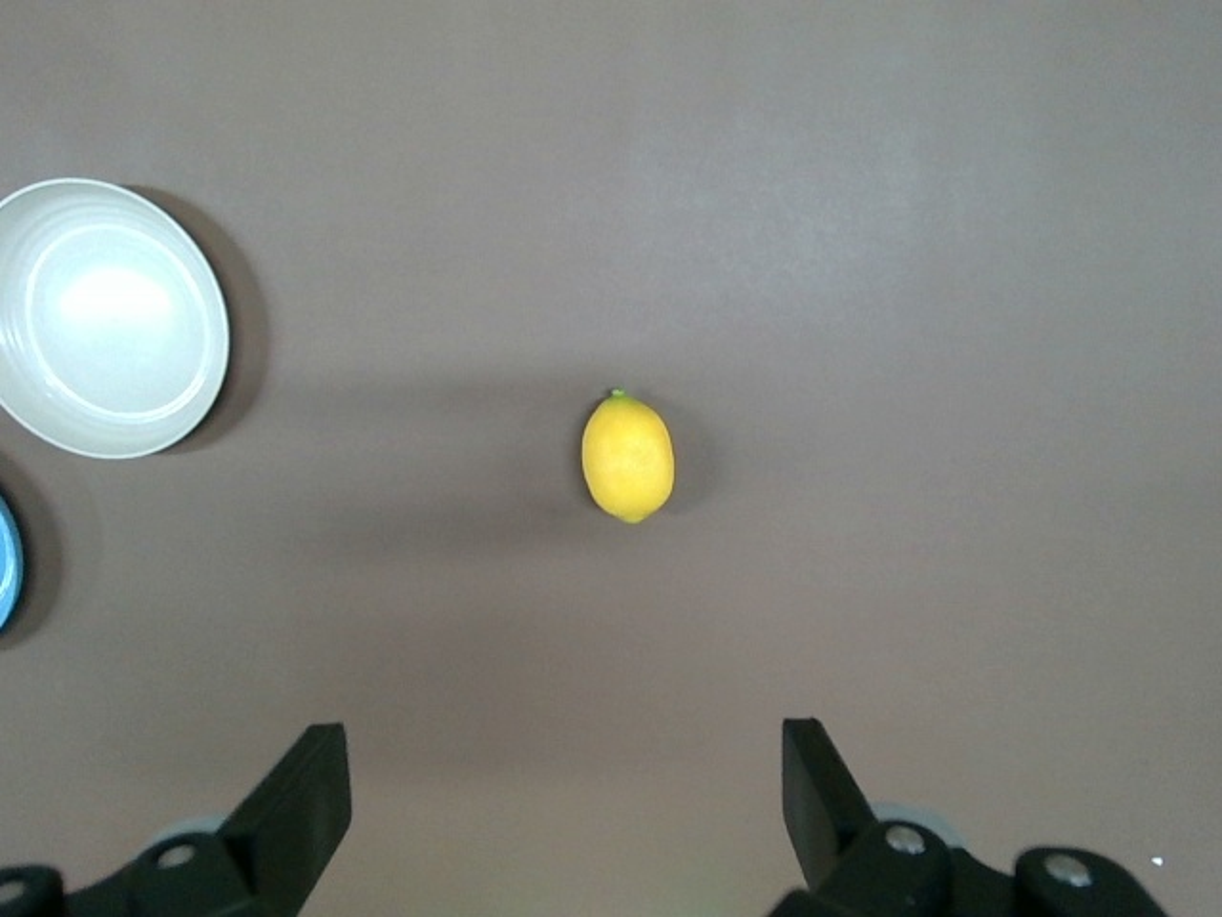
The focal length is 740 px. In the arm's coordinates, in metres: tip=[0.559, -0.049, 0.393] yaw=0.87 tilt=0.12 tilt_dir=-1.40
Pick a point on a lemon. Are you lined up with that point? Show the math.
Lemon: pixel (625, 440)
Spot straight below the gripper: (633, 448)
Offset right in the picture ≈ -0.005 m
Offset up in the picture ≈ 0.005 m
Picture right, in the arm's axes = (cos(yaw), sin(yaw)) = (cos(0.87), sin(0.87)) = (0.645, 0.764)
Picture up, in the arm's axes = (-sin(yaw), cos(yaw)) = (-0.764, 0.645)
Move = offset right × picture right + offset up × picture up = -0.005 × (0.645, 0.764) + 0.005 × (-0.764, 0.645) = (-0.007, -0.001) m
New position = tip + move = (0.559, -0.049) + (-0.007, -0.001) = (0.552, -0.050) m
Distance to move = √((-0.007)² + (-0.001)²) = 0.007 m
Lined up (within 0.02 m)? 0.007 < 0.02, so yes
